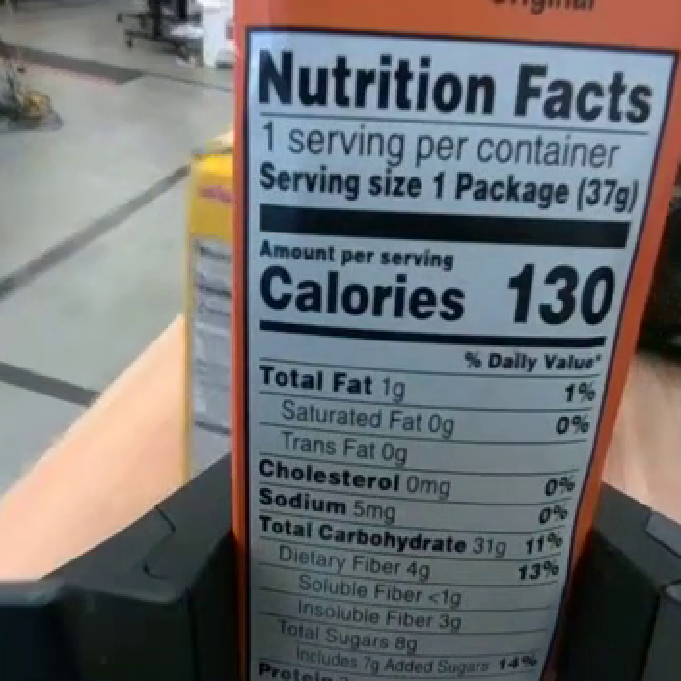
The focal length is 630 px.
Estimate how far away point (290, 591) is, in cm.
7.0
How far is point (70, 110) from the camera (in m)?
3.95
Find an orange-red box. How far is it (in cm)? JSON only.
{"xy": [436, 330], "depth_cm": 5.8}
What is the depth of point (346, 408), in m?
0.06
